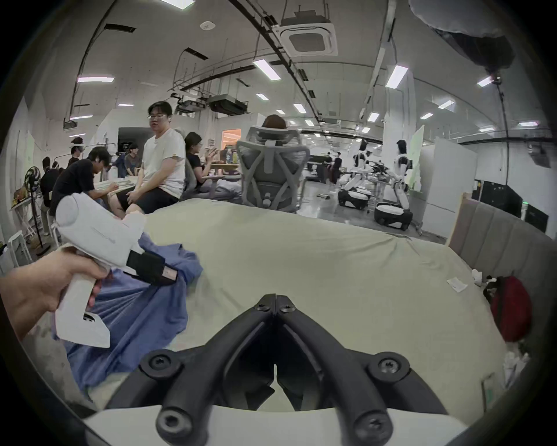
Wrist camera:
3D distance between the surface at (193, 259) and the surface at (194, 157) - 1.5 metres
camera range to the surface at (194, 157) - 1.5 metres
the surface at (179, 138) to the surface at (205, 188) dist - 0.6 metres
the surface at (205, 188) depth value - 1.6 metres
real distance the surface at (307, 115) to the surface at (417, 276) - 8.1 metres
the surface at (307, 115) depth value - 6.5 metres
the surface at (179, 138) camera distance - 1.1 metres
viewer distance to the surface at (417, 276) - 0.5 metres
